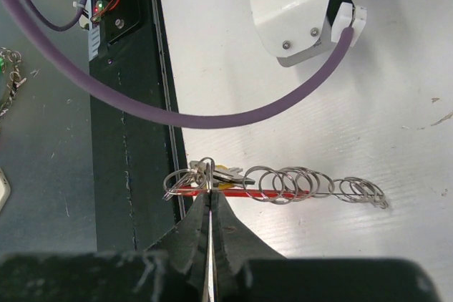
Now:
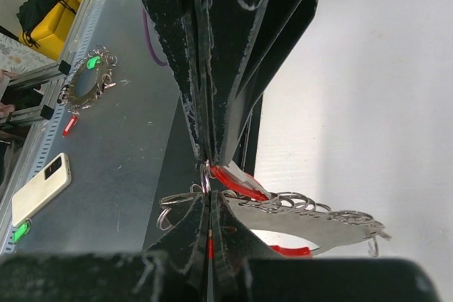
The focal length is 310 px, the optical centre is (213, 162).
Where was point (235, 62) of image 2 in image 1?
moved
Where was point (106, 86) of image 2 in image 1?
[17, 84]
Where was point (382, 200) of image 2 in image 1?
[298, 74]
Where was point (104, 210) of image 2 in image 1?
[49, 202]
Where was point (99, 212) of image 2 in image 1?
[46, 206]
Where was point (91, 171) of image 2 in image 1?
[27, 172]
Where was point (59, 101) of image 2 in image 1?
out of view
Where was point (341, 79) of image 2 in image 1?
out of view
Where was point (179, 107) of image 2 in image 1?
[91, 73]
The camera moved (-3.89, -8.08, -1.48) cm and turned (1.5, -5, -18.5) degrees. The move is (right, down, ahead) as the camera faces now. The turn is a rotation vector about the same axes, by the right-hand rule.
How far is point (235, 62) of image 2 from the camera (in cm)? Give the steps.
In image 1: it moved, so can't triangulate
Depth ≈ 9.8 cm
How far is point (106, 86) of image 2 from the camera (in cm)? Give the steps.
In image 1: (17, 84)
Lens distortion: small
With the camera's turn undone = (17, 84) rotated by (-1.5, 5, 18.5) degrees = (85, 45)
Disparity in y = 45 - 86 = -41 px
Pixels from centre = 45 - 162 = -117 px
Depth = (focal length · move down - pixels from centre · move ahead) / disparity = (310 · (-8.08) - (-117) · (-1.48)) / (-41) = (-2504.8 - 173.16) / (-41) = -2677.96 / (-41) = 65.3 cm
